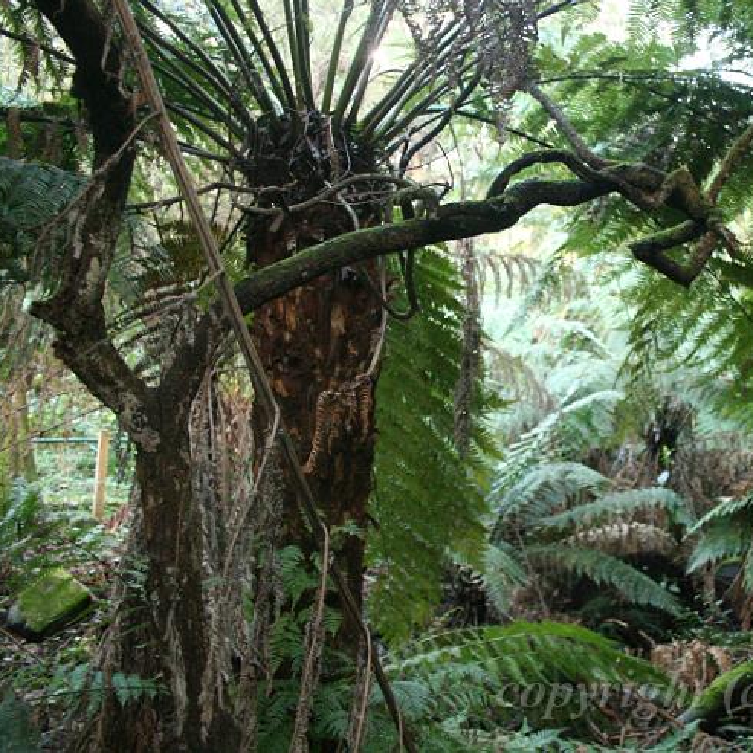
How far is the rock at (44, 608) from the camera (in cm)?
352.0
